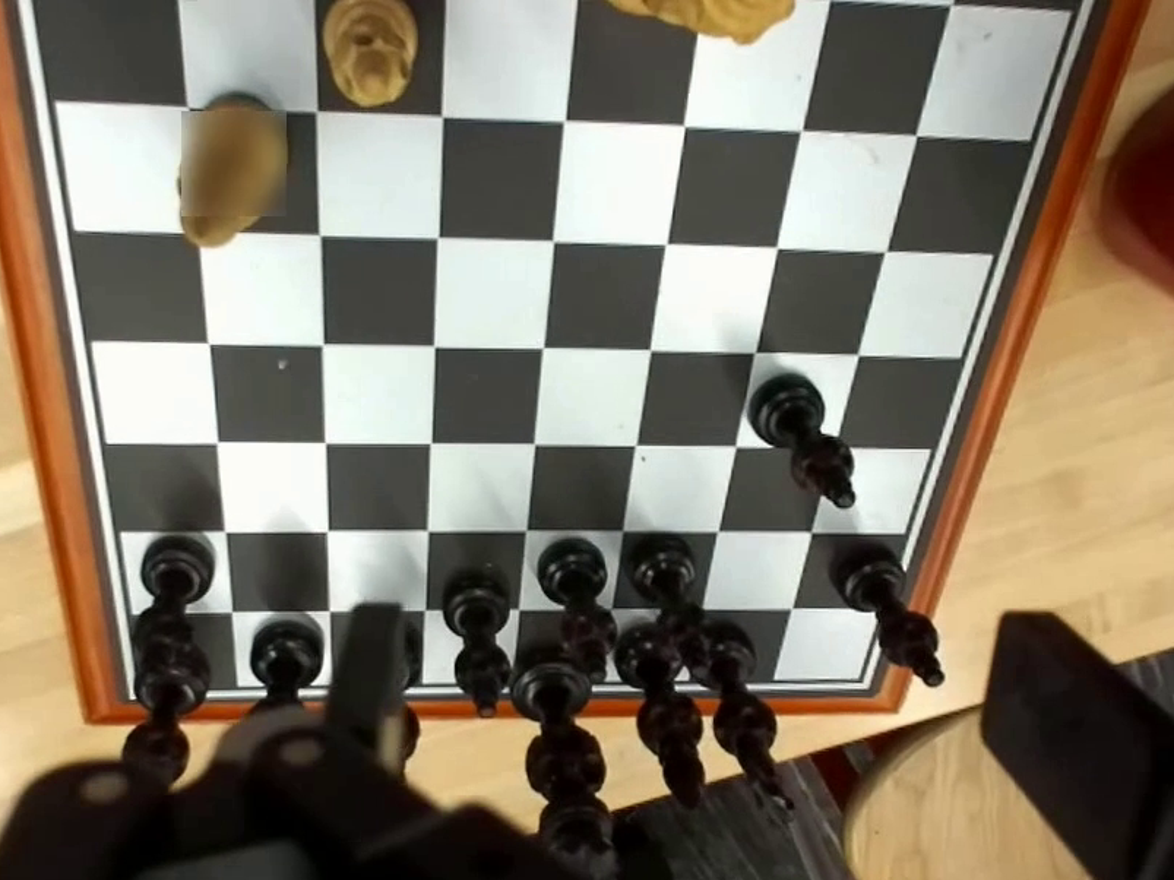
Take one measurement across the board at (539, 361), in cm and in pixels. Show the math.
True size ≈ 36.3 cm
Endpoints: (22, 361), (1016, 361)
Size in pixels = 1016 − 22 = 994 px
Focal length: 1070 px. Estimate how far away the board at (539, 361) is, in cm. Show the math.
Distance from the camera = focal length × true size / size in pixels = 1070 × 36.3 / 994 = 39.1 cm
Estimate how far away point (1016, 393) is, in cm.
43.2
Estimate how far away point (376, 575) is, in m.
0.43
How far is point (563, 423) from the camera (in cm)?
40.4
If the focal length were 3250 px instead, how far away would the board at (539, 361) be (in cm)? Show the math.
Distance from the camera = focal length × true size / size in pixels = 3250 × 36.3 / 994 = 118.7 cm
